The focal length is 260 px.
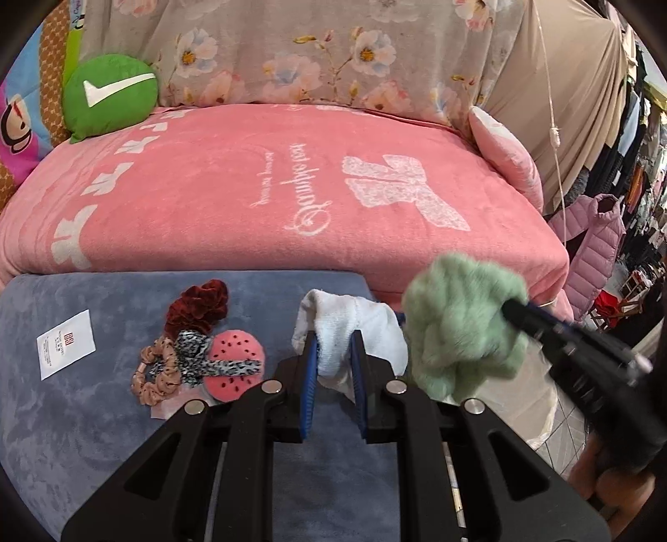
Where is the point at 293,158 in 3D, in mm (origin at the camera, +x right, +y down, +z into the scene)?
(-77, -214, 452)

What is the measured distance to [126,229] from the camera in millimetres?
263

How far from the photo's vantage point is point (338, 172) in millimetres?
439

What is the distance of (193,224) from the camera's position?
290 millimetres

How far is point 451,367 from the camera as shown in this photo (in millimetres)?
153

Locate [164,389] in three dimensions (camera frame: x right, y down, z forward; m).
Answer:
(-0.147, 0.103, 0.169)

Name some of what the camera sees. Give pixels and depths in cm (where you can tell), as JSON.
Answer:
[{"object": "pink blanket", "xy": [250, 188], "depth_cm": 35.5}, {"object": "dark red scrunchie", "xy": [200, 304], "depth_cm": 21.6}, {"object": "leopard-print band", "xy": [209, 363]}, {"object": "tan dotted scrunchie", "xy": [154, 371], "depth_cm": 18.7}, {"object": "white sock", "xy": [335, 331], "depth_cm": 12.6}, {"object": "white paper tag", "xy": [67, 344]}]

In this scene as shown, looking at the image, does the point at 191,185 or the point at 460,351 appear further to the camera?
the point at 191,185

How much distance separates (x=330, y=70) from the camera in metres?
0.654

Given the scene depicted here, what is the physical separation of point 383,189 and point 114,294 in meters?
0.455

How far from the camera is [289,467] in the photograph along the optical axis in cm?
18.0

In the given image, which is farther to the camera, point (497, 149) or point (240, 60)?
point (497, 149)

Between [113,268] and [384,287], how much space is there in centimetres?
43.7

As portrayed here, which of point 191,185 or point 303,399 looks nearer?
point 303,399

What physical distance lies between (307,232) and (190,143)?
14.18 inches

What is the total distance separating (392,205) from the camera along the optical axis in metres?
0.396

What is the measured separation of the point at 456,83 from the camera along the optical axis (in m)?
0.706

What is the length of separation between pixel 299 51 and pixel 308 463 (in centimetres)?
95.2
